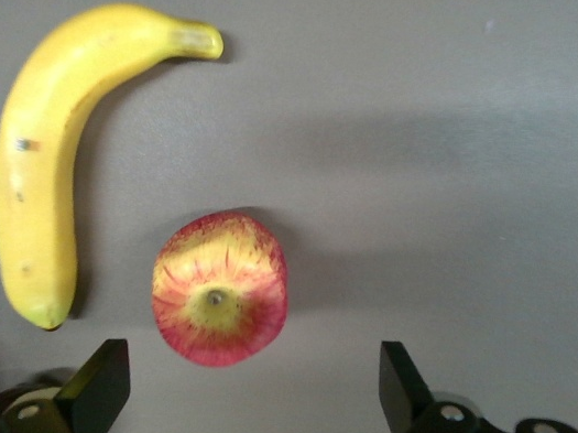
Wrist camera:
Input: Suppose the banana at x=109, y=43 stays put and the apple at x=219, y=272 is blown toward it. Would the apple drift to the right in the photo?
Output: no
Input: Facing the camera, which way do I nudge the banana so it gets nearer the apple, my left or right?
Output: left
